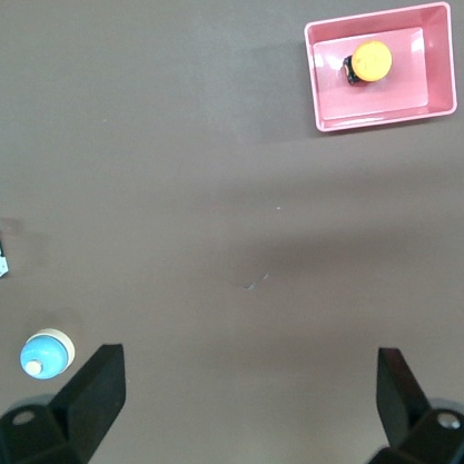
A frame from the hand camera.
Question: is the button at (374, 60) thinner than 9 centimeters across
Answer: yes

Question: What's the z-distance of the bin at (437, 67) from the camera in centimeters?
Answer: 46.5

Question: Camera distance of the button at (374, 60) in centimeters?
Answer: 42.1

